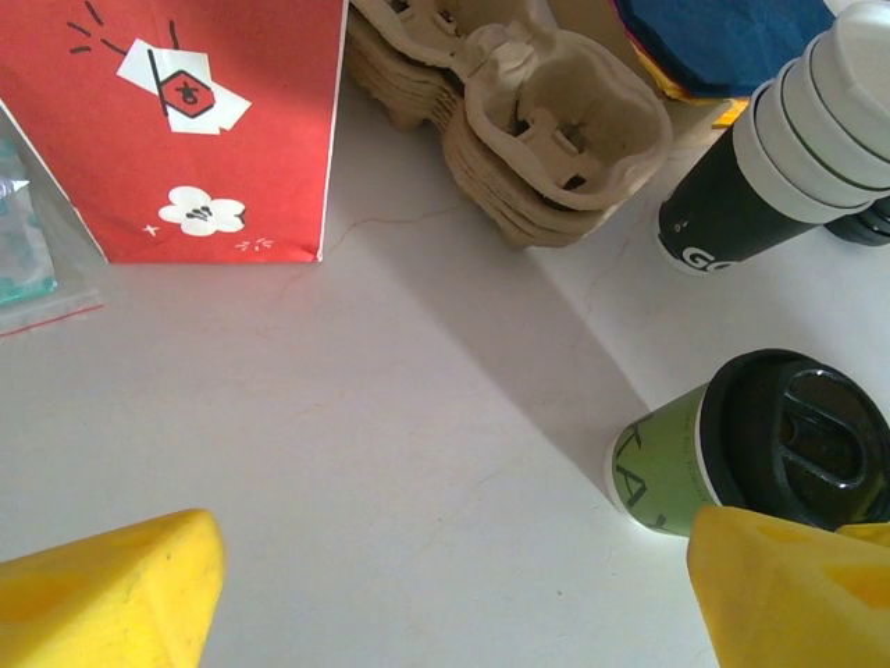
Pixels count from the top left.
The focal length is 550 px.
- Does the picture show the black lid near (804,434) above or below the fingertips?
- Above.
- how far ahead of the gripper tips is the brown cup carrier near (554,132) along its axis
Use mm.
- 283 mm.
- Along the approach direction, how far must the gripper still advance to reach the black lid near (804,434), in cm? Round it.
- 11 cm.
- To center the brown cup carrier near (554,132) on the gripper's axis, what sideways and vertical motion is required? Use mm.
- 62 mm right and 38 mm up.
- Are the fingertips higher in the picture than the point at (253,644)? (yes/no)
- Yes.
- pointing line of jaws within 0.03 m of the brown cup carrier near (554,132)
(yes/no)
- No.
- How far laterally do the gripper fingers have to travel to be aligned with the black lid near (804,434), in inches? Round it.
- 6 in right.
